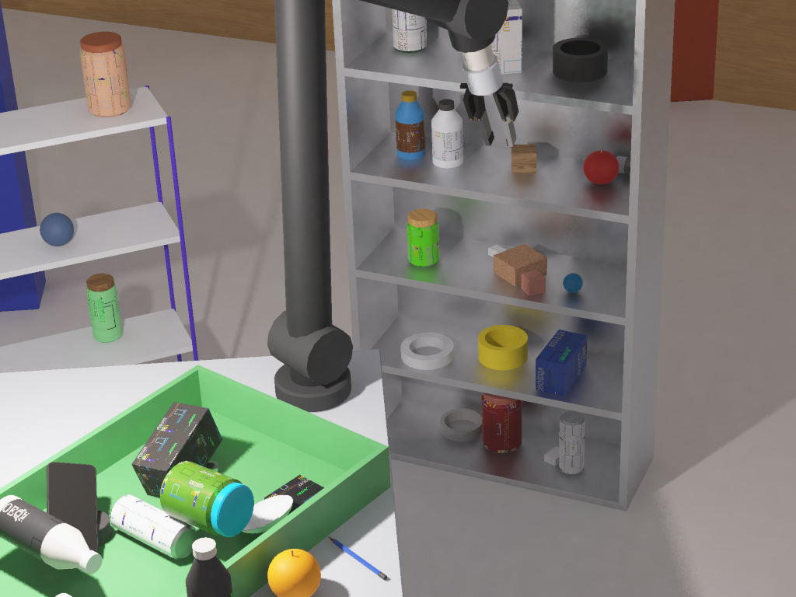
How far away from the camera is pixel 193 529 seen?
2.446 metres

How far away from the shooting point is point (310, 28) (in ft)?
8.167

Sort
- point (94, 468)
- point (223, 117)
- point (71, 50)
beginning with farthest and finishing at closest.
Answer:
point (71, 50)
point (223, 117)
point (94, 468)

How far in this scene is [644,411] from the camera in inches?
138.40

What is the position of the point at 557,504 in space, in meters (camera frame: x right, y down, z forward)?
(0.334, 0.432, 3.551)

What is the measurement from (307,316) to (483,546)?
0.924 metres

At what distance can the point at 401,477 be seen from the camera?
3655mm

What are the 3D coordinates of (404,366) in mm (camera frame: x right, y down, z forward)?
(14, 144, 3592)

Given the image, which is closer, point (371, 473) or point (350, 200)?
point (371, 473)

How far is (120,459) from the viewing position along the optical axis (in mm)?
2674

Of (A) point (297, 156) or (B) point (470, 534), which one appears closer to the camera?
(A) point (297, 156)

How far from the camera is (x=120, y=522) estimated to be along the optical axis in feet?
8.141

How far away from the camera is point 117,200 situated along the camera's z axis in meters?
4.862

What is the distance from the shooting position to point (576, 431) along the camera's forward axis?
3.551m

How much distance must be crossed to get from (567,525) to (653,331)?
17.16 inches

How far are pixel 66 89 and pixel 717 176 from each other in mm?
2165

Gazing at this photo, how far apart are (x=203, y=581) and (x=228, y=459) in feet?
1.606
